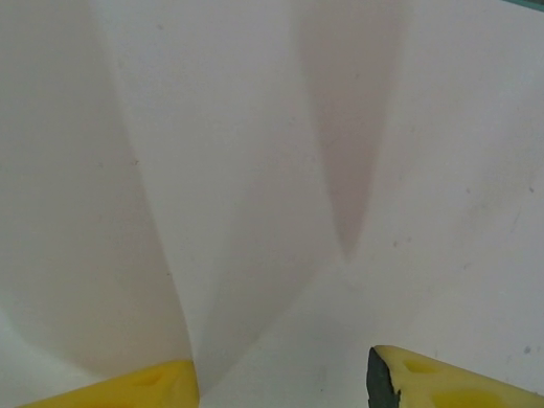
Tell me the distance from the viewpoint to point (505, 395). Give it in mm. Estimated at 66 mm.
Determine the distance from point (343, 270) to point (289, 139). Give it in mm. Best guess: 34 mm.
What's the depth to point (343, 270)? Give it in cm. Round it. It's about 10 cm away.
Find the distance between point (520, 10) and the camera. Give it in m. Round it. Looks like 0.10 m.
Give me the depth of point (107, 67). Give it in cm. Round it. Maybe 9 cm.
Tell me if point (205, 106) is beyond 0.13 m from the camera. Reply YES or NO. NO
